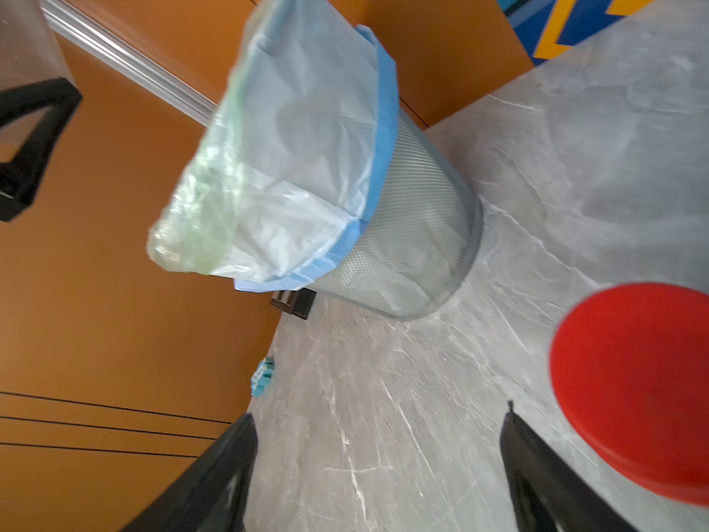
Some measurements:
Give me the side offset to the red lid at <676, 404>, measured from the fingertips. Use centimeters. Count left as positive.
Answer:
-9.6
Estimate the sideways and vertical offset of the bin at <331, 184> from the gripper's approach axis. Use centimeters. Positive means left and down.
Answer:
(+3.8, -3.4)
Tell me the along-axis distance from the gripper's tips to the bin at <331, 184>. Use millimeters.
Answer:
166
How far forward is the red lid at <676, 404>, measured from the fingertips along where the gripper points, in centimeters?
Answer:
0.5
